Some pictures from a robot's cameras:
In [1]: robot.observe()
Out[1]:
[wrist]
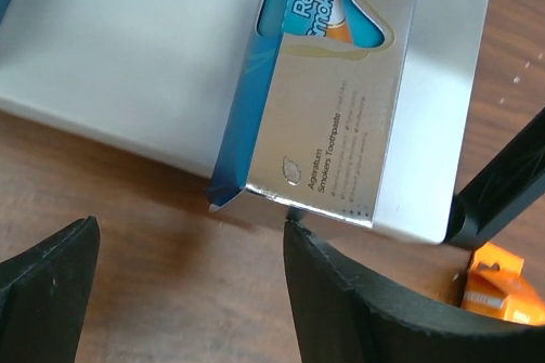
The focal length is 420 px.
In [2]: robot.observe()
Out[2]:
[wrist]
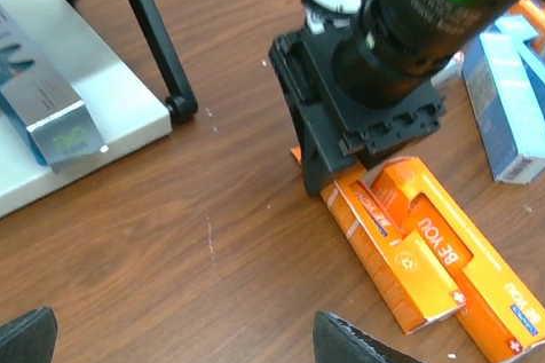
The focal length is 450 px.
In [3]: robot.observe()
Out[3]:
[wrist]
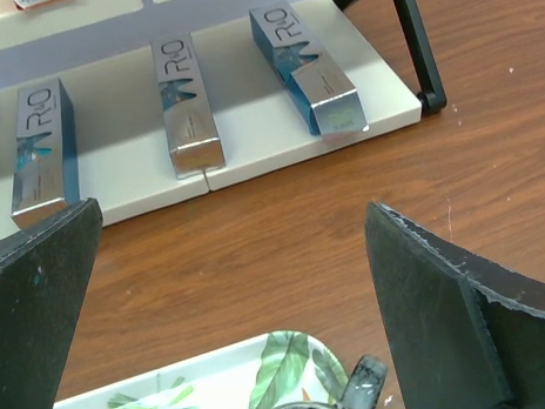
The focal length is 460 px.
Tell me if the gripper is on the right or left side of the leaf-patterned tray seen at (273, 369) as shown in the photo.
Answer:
Left.
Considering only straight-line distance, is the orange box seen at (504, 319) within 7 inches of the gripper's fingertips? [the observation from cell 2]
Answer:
No.
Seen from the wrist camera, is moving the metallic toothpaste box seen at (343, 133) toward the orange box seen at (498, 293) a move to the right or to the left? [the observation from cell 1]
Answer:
Right.
